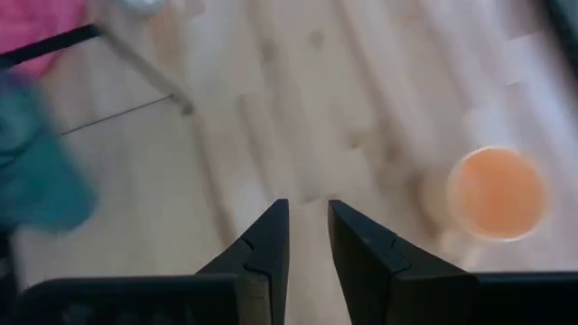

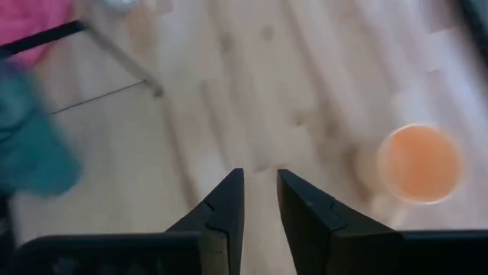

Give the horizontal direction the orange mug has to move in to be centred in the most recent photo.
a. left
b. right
a.
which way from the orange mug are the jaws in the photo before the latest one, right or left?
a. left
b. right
a.
